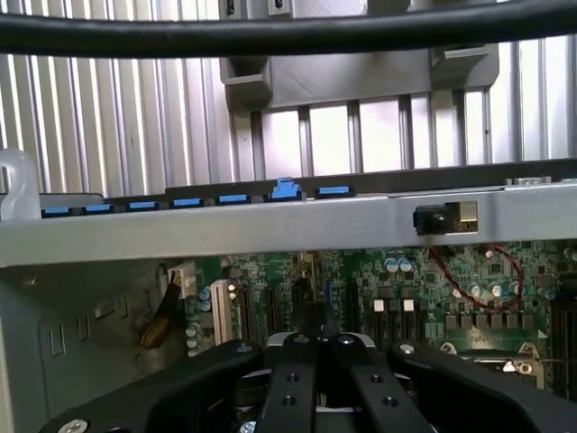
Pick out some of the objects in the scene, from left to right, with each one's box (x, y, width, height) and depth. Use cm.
blue plastic clip: [43, 207, 27, 8]; 15.5 cm
blue plastic clip: [85, 204, 29, 9]; 15.3 cm
blue plastic clip: [129, 201, 29, 9]; 15.0 cm
blue plastic clip: [172, 198, 29, 9]; 14.9 cm
green circuit board: [197, 241, 378, 118]; 26.0 cm
blue plastic clip: [219, 195, 28, 9]; 14.6 cm
gray plastic bracket: [219, 0, 280, 112]; 25.3 cm
blue plastic clip: [270, 178, 30, 22]; 15.4 cm
blue plastic clip: [318, 186, 33, 9]; 13.9 cm
black intrusion switch: [413, 205, 41, 30]; 11.3 cm

